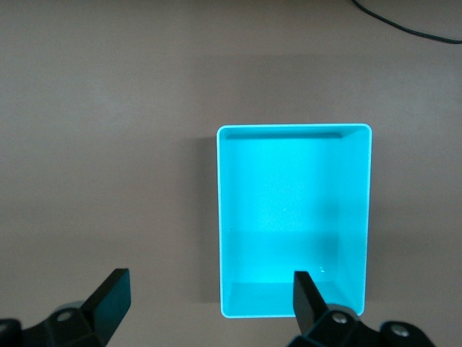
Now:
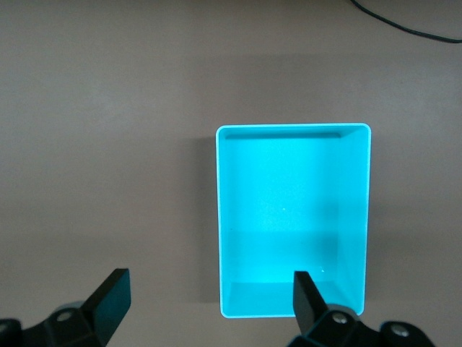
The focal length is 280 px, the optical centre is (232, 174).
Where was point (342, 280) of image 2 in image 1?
[342, 281]
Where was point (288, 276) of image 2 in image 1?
[288, 276]
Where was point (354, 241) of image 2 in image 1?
[355, 242]
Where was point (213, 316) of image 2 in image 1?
[213, 317]
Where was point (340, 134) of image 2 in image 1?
[341, 135]
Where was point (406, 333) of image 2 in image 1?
on the gripper
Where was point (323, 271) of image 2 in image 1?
[322, 271]
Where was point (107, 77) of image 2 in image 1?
[108, 77]
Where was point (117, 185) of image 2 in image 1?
[117, 185]
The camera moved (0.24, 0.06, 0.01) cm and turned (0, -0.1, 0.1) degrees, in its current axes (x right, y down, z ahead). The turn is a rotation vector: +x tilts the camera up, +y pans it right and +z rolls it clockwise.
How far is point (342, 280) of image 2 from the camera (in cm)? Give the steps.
Match in image 1: (342, 281)
Lens distortion: small
Without the rotation = (342, 281) rotated by (0, 0.1, -0.1) degrees = (343, 281)
Shift in x = 343 − 342 = 1 px, too small to triangulate
Depth ≈ 53.4 cm
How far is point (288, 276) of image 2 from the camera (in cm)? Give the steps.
Match in image 1: (288, 276)
Lens distortion: small
Without the rotation = (288, 276) rotated by (0, 0.1, -0.1) degrees = (289, 276)
Shift in x = 289 − 288 = 1 px, too small to triangulate
Depth ≈ 56.1 cm
